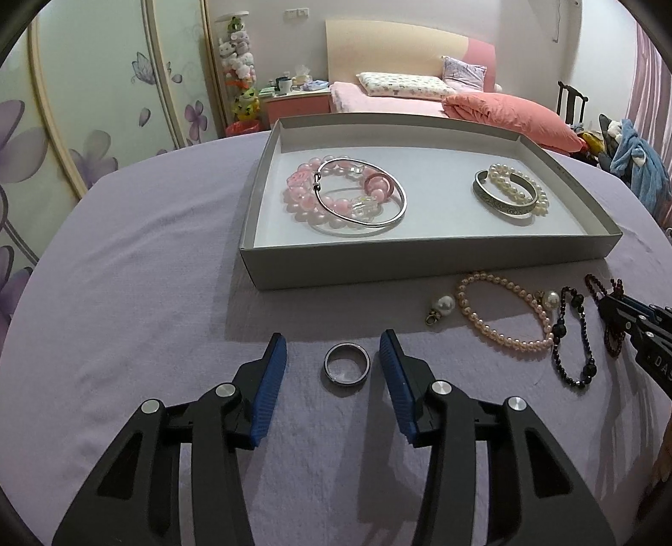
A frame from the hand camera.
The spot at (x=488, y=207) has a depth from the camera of 0.193 meters.
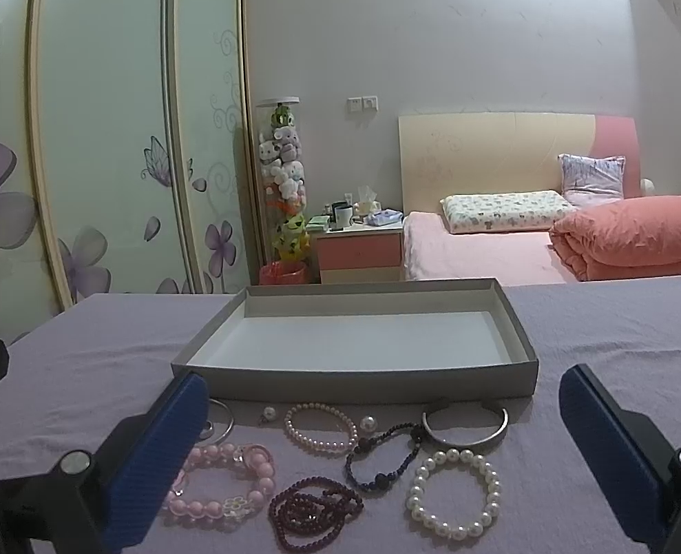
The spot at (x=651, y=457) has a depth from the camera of 0.060 meters.
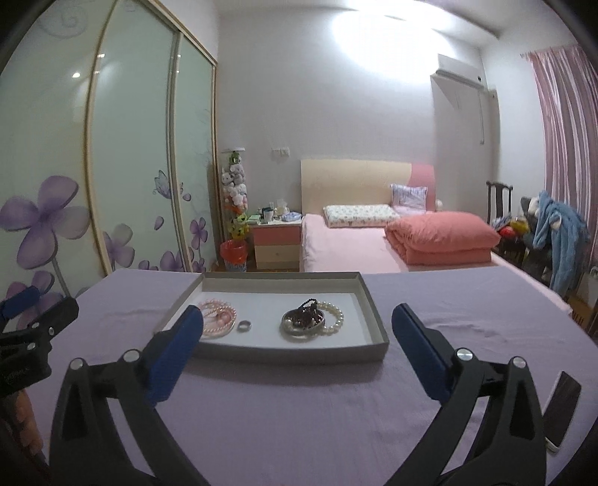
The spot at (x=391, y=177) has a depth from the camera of 2.108 meters.
